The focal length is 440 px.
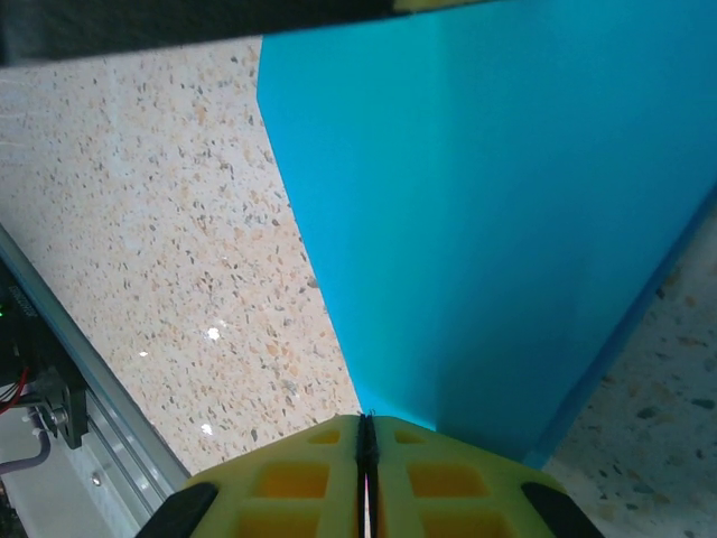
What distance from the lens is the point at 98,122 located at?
0.607 feet

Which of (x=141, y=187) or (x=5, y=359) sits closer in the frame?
(x=141, y=187)

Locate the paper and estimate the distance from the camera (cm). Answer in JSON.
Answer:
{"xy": [493, 202], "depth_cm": 8.1}

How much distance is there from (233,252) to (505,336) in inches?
3.59

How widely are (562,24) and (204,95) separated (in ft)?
0.339

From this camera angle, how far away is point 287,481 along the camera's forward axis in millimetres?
72

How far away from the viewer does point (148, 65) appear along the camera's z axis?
5.87 inches

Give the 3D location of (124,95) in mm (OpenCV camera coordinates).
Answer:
(-89, -67, 164)

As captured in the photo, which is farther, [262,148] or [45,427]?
[45,427]

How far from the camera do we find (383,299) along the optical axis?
0.102m

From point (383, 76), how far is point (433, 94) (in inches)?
0.50

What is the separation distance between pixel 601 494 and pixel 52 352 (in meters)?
0.338

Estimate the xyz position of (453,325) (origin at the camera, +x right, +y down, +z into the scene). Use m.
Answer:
(0.019, 0.011, 0.091)

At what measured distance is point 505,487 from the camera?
0.202 ft

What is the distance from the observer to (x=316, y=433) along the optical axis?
0.263ft

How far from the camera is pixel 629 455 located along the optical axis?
7.6 centimetres

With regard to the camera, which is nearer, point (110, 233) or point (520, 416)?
point (520, 416)

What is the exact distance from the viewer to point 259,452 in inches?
2.87
